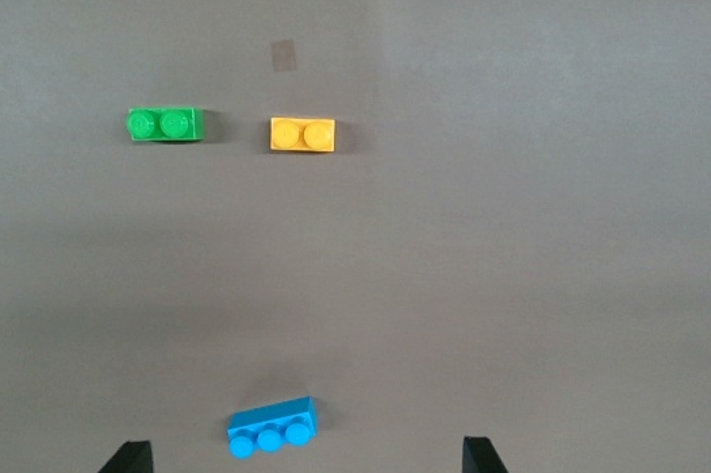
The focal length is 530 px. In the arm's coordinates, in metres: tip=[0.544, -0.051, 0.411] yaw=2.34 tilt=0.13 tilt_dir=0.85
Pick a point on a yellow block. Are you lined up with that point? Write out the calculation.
Yellow block: at (302, 135)
Going straight down, the gripper lands at: (329, 223)
Error right in the image ≈ -0.023 m
Error up in the image ≈ 0.094 m
Image right, in the arm's axes = (cos(yaw), sin(yaw)) = (cos(2.34), sin(2.34)) = (-0.696, 0.718)
Image up, in the arm's axes = (-sin(yaw), cos(yaw)) = (-0.718, -0.696)
Move = error right × image right + error up × image up = -0.023 × (-0.696, 0.718) + 0.094 × (-0.718, -0.696) = (-0.051, -0.082) m
Target = tip + move = (0.544, -0.051) + (-0.051, -0.082) = (0.493, -0.133) m
Distance to move = √((-0.051)² + (-0.082)²) = 0.097 m
Lined up (within 0.02 m)? 0.097 ≥ 0.02, so no
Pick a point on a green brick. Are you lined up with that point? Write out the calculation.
Green brick: at (152, 123)
Going straight down, the gripper lands at: (329, 223)
Error right in the image ≈ -0.165 m
Error up in the image ≈ 0.108 m
Image right, in the arm's axes = (cos(yaw), sin(yaw)) = (cos(2.34), sin(2.34)) = (-0.696, 0.718)
Image up, in the arm's axes = (-sin(yaw), cos(yaw)) = (-0.718, -0.696)
Move = error right × image right + error up × image up = -0.165 × (-0.696, 0.718) + 0.108 × (-0.718, -0.696) = (0.037, -0.194) m
Target = tip + move = (0.544, -0.051) + (0.037, -0.194) = (0.581, -0.245) m
Distance to move = √(0.037² + (-0.194)²) = 0.197 m
Lined up (within 0.02 m)? 0.197 ≥ 0.02, so no
